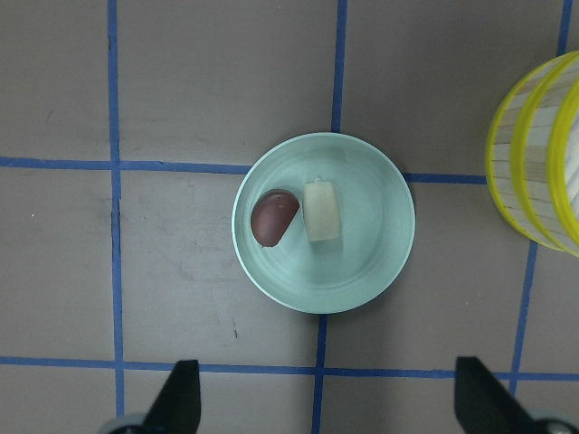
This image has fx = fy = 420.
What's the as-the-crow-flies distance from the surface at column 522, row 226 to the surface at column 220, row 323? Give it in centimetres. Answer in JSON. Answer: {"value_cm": 35.4}
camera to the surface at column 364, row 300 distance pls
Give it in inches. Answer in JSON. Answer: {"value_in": 18.4}
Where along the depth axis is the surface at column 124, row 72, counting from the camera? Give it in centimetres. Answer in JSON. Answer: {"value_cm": 44.7}
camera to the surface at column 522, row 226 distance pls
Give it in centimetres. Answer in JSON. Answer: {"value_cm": 44.7}
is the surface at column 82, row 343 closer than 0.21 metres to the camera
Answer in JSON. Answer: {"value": false}
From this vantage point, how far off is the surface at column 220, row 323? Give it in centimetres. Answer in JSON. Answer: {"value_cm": 49.6}
